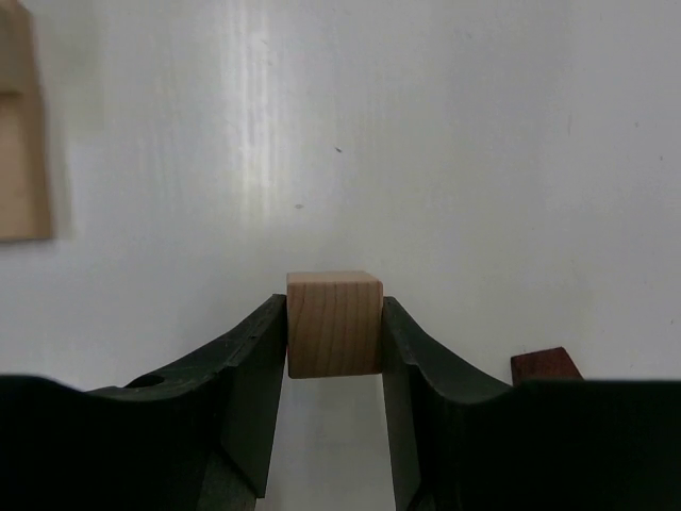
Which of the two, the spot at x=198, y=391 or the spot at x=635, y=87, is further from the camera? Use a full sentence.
From the camera's viewpoint, the farther of the spot at x=198, y=391 and the spot at x=635, y=87 is the spot at x=635, y=87.
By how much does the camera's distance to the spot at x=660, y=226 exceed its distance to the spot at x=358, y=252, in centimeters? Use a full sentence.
The range offset of the spot at x=660, y=226 beyond the spot at x=358, y=252 is 2.9 cm.
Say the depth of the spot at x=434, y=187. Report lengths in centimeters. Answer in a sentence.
The distance from the camera to the spot at x=434, y=187 comes out to 19.4 cm.
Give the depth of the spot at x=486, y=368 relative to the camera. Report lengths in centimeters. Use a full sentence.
The distance between the lens and the spot at x=486, y=368 is 20.1 cm.
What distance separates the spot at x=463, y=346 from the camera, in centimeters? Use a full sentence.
Seen from the camera, the spot at x=463, y=346 lies at a depth of 19.8 cm.
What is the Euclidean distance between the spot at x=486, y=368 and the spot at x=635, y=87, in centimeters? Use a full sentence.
The distance from the spot at x=486, y=368 to the spot at x=635, y=87 is 16.3 cm.
